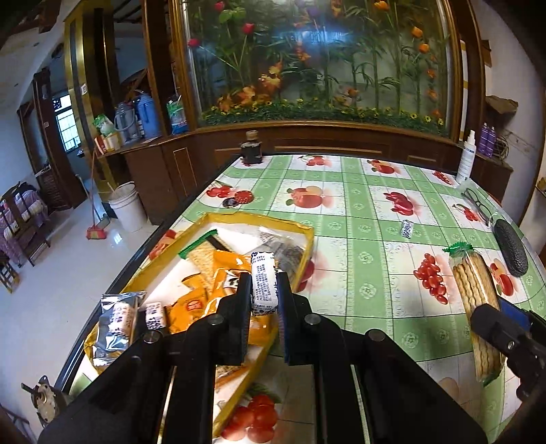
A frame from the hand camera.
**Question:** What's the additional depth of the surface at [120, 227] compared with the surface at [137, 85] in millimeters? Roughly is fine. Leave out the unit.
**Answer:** 473

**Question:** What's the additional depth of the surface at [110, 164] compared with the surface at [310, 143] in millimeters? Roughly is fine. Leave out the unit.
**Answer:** 360

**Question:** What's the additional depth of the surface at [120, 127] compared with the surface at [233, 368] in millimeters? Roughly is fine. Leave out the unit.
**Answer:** 1040

